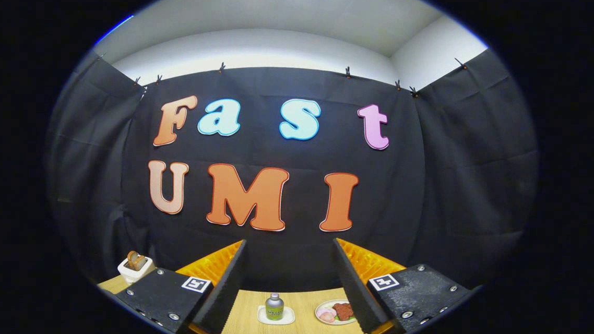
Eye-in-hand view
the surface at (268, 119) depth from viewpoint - 78 centimeters
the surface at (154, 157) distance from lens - 69 centimeters
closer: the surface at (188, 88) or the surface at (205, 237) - the surface at (205, 237)
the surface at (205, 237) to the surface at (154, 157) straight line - 56 centimeters
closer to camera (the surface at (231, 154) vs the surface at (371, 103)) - the surface at (231, 154)
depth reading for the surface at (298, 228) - 70 centimeters
